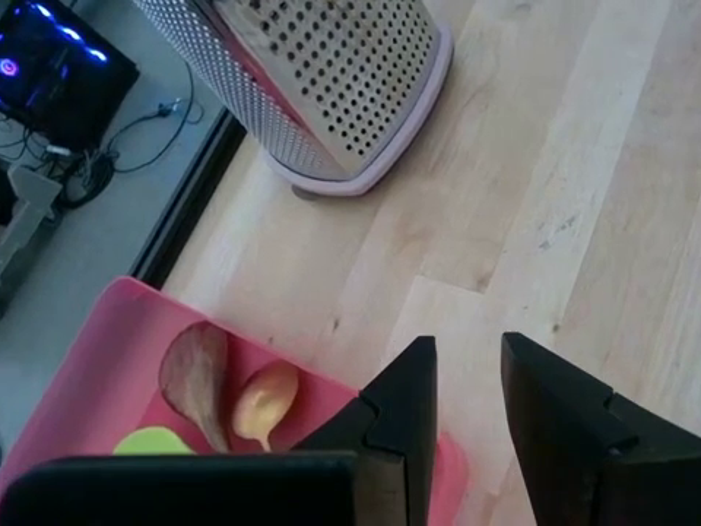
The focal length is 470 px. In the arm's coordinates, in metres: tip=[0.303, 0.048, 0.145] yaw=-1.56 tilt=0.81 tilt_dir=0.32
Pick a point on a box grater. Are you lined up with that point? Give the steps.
Box grater: pixel (323, 70)
Where the gripper would land if lowered vertically: (533, 422)
Offset right in the picture: about -0.089 m
Offset up in the picture: about 0.181 m
Picture right, in the arm's axes = (cos(yaw), sin(yaw)) = (cos(-1.56), sin(-1.56)) = (0.011, -1.000)
Picture up, in the arm's axes = (-sin(yaw), cos(yaw)) = (1.000, 0.011)
Move = offset right * picture right + offset up * picture up = -0.089 * (0.011, -1.000) + 0.181 * (1.000, 0.011) = (0.180, 0.091) m
New position = tip + move = (0.303, 0.048) + (0.180, 0.091) = (0.483, 0.139) m
Length of the move = sqrt(0.180^2 + 0.091^2) = 0.202 m
Lined up (within 0.02 m)? 0.202 >= 0.02, so no
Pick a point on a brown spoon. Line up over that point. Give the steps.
Brown spoon: pixel (193, 366)
Where the gripper would land if lowered vertically: (533, 422)
Offset right in the picture: about -0.222 m
Offset up in the picture: about 0.041 m
Picture right, in the arm's axes = (cos(yaw), sin(yaw)) = (cos(-1.56), sin(-1.56)) = (0.011, -1.000)
Picture up, in the arm's axes = (-sin(yaw), cos(yaw)) = (1.000, 0.011)
Move = offset right * picture right + offset up * picture up = -0.222 * (0.011, -1.000) + 0.041 * (1.000, 0.011) = (0.039, 0.222) m
New position = tip + move = (0.303, 0.048) + (0.039, 0.222) = (0.342, 0.270) m
Length of the move = sqrt(0.039^2 + 0.222^2) = 0.225 m
Lined up already (within 0.02 m)? 0.225 >= 0.02, so no
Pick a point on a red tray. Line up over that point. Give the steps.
Red tray: pixel (102, 402)
Where the gripper would land if lowered vertically: (533, 422)
Offset right in the picture: about -0.308 m
Offset up in the picture: about 0.022 m
Picture right, in the arm's axes = (cos(yaw), sin(yaw)) = (cos(-1.56), sin(-1.56)) = (0.011, -1.000)
Picture up, in the arm's axes = (-sin(yaw), cos(yaw)) = (1.000, 0.011)
Move = offset right * picture right + offset up * picture up = -0.308 * (0.011, -1.000) + 0.022 * (1.000, 0.011) = (0.019, 0.308) m
New position = tip + move = (0.303, 0.048) + (0.019, 0.308) = (0.322, 0.356) m
Length of the move = sqrt(0.019^2 + 0.308^2) = 0.309 m
Lined up already (within 0.02 m)? 0.309 >= 0.02, so no
